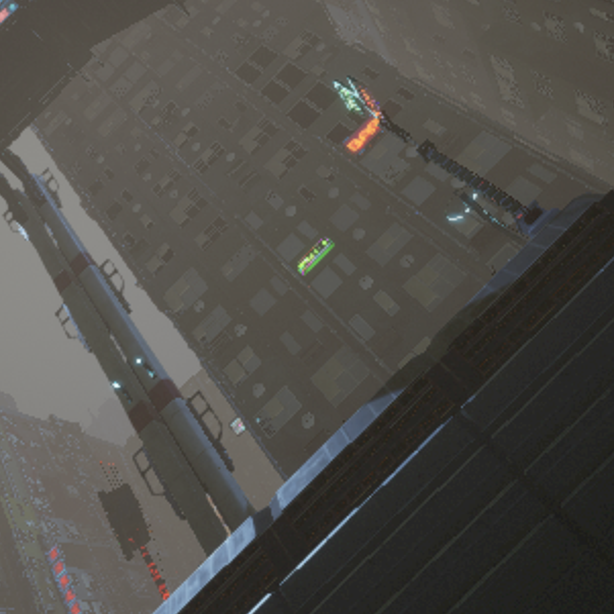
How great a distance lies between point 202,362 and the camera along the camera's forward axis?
31011 mm

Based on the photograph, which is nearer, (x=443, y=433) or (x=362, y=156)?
(x=443, y=433)

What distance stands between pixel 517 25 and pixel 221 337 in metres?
23.8

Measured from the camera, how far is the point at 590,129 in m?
39.9

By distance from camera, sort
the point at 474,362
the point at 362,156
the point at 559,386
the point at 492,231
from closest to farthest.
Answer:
1. the point at 559,386
2. the point at 474,362
3. the point at 492,231
4. the point at 362,156

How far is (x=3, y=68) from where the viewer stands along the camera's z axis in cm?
3221

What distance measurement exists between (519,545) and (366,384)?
15.4m

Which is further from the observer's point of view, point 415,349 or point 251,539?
point 415,349

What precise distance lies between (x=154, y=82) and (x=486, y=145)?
23027mm

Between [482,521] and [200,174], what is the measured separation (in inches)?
1075

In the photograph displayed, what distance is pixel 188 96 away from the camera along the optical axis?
1673 inches

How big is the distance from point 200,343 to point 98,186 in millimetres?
15143

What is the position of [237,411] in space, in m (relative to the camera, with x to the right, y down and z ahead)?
(-3.20, 4.50, 29.24)

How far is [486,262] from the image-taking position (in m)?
27.6

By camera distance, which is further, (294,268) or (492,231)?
(294,268)

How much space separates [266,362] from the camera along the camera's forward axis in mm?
30328

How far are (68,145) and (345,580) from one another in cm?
3769

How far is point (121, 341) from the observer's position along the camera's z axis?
27154 millimetres

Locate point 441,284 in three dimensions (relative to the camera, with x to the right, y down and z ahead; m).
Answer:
(5.89, -1.14, 29.95)

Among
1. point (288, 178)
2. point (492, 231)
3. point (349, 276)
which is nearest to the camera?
point (492, 231)

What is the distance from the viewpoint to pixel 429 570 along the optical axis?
14.8 meters

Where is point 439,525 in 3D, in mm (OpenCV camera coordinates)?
(2815, 4702, 15080)

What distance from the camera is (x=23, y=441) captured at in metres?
73.8
